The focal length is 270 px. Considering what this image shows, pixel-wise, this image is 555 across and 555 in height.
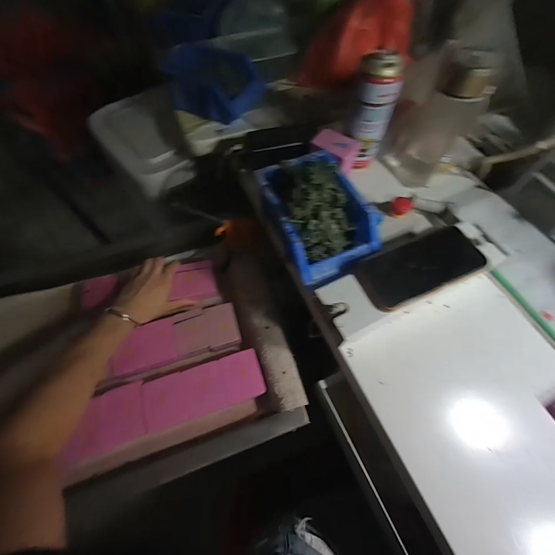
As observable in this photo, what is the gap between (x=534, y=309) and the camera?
37.3 cm

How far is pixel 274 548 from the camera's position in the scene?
1.186 ft

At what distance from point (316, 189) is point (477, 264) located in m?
0.230

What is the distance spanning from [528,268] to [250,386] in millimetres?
443

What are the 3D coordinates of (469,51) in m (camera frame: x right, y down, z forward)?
(0.256, -0.303, 0.367)

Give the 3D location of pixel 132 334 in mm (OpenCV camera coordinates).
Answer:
(-218, 86, 412)

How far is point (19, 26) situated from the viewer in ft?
5.038

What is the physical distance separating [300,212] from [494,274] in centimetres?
29.8

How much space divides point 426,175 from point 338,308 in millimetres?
332

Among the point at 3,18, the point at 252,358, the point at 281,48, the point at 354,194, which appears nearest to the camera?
the point at 354,194

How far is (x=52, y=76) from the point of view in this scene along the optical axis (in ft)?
5.530

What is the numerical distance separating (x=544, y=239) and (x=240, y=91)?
577mm

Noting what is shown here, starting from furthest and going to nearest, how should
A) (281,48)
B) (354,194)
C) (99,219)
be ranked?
(99,219)
(281,48)
(354,194)

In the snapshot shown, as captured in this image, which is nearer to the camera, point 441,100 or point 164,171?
point 441,100

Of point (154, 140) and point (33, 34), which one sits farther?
point (33, 34)

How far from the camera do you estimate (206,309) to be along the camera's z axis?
1.537 ft

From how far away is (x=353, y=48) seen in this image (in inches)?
21.33

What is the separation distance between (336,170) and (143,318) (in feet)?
1.238

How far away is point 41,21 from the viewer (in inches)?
63.16

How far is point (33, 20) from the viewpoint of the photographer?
157.4cm

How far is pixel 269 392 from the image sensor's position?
0.404 m

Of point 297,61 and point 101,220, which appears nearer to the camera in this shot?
point 297,61

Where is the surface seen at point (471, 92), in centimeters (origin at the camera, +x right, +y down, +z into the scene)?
(26.2, -24.9, 37.0)
